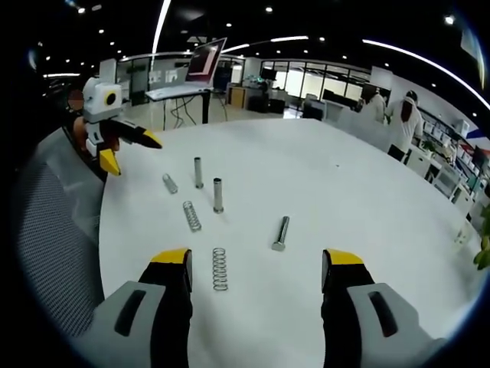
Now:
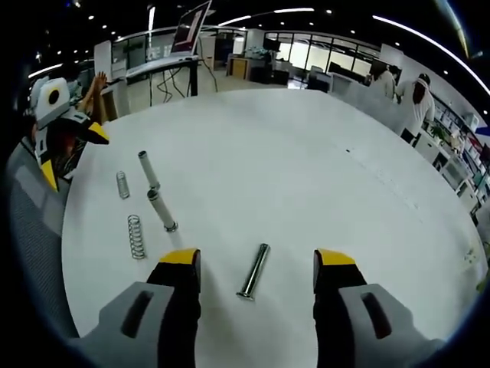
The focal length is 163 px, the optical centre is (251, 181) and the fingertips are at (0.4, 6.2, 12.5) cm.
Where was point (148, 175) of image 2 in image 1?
[197, 176]
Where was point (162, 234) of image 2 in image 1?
[212, 215]
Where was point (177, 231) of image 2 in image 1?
[223, 213]
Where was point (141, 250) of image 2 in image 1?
[197, 224]
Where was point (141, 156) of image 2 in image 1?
[197, 161]
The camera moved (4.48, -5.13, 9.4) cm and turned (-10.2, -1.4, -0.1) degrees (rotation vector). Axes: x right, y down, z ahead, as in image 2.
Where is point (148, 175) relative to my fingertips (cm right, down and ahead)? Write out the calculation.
Match in image 1: (197, 176)
Lens distortion: too large to triangulate
Depth by eye ≈ 18.1 cm
Right of the camera ≈ -13.3 cm
Down from the camera ≈ -0.8 cm
From the fingertips = (right, down, depth) - fingertips = (-13.3, -0.8, 18.1) - (0.4, 6.2, 12.5) = (-13.7, -7.0, 5.6) cm
Between the fingers? no
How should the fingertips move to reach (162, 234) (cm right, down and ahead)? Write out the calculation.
Match in image 1: (212, 215)
Lens distortion: too large to triangulate
Depth by eye ≈ 15.4 cm
Right of the camera ≈ -9.8 cm
Down from the camera ≈ 5.9 cm
From the fingertips = (right, down, depth) - fingertips = (-9.8, 5.9, 15.4) - (0.4, 6.2, 12.5) = (-10.2, -0.3, 2.9) cm
Between the fingers? no
